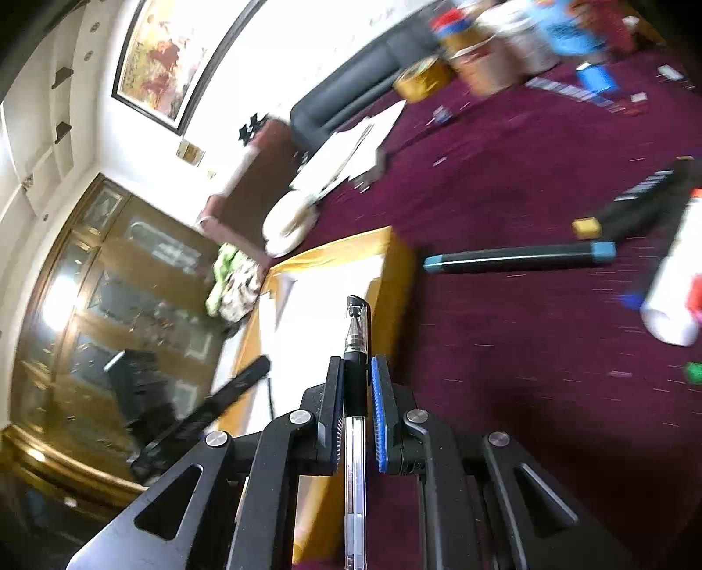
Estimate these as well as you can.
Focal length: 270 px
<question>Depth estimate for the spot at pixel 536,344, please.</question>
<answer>It's roughly 13.7 cm from the lens.</answer>
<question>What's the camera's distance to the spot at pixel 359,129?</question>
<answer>Somewhere near 51.4 cm.</answer>
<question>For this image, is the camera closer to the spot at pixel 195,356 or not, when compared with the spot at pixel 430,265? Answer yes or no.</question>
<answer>no</answer>
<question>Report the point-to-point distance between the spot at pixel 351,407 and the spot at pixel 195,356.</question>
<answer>I'd say 325.1 cm.</answer>
